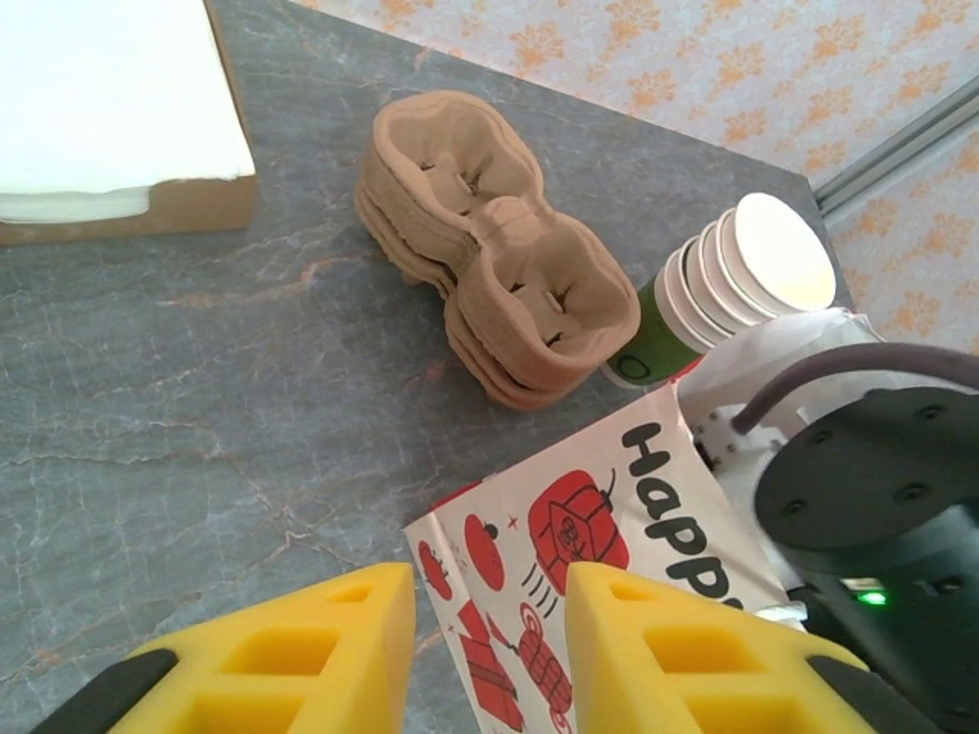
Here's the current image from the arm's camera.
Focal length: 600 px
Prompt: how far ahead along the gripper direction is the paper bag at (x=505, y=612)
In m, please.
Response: Approximately 0.141 m.

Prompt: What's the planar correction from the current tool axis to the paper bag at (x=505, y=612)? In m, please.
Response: It needs 0.008 m to the right and 0.160 m down.

